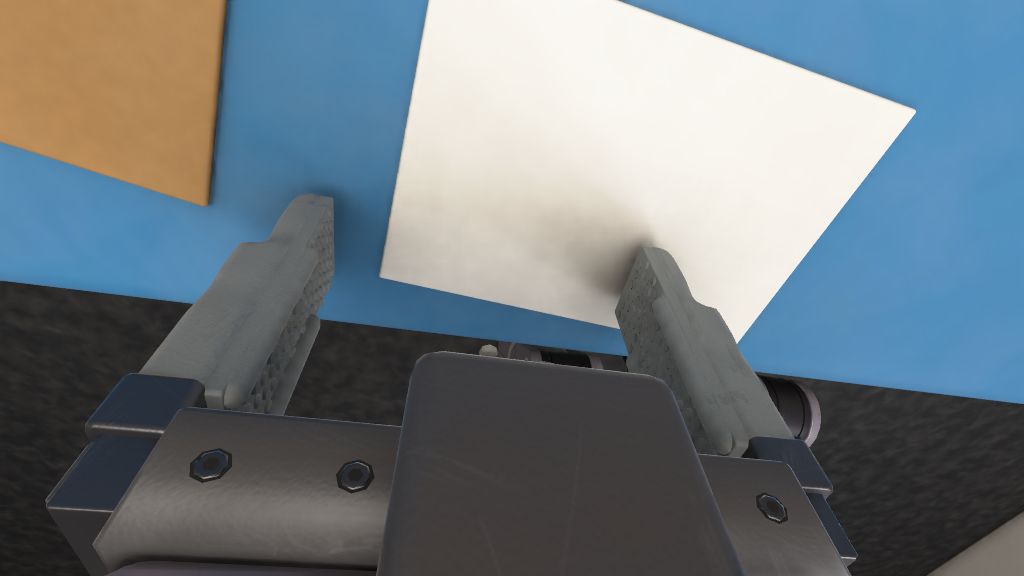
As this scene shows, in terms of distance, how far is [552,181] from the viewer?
0.491ft

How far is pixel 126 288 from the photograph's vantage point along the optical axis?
17.0cm

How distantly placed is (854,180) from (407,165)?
13.8 centimetres

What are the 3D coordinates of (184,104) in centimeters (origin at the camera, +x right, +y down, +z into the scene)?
(-8.8, -4.9, 13.1)

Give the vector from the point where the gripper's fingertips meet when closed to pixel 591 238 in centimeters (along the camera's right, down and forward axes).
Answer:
(3.4, -0.7, 0.4)

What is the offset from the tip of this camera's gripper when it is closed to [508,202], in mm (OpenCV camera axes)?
(7, -17, -5)

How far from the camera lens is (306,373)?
1202mm

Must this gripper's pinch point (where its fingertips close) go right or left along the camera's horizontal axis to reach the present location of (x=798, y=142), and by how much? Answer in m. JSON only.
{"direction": "right", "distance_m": 0.093}

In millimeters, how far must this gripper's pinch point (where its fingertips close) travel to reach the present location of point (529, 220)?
18

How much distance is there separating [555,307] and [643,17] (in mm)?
95

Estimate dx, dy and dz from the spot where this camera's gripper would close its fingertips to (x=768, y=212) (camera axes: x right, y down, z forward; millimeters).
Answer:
(91, -15, 1)

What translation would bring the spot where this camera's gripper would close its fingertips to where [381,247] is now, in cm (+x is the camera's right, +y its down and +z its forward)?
(-3.5, -0.4, 0.6)

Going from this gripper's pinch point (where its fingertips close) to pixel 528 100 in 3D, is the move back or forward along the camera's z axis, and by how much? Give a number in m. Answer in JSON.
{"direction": "back", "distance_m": 0.023}

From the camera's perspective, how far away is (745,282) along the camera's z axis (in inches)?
6.92

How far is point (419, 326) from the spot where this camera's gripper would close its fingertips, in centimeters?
4.6

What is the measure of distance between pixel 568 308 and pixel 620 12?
0.313ft

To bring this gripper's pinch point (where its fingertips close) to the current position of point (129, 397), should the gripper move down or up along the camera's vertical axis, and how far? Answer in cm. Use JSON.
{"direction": "down", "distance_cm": 2.6}

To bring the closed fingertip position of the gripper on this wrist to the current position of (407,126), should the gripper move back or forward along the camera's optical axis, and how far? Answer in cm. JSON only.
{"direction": "back", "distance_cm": 2.0}

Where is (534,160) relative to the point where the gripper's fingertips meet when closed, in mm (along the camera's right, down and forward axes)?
(15, -29, -12)

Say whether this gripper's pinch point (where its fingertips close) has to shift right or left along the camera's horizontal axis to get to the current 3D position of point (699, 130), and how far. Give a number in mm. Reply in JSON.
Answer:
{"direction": "right", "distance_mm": 62}
